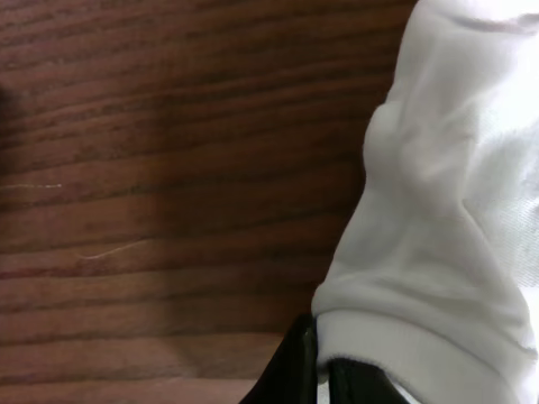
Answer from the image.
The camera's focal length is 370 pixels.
Where does the white cloth at 520,195 sit, left or right, with respect to the gripper? -> Right.
What depth does the camera see the white cloth at 520,195 at in cm? A rough figure will do. -> 9 cm.
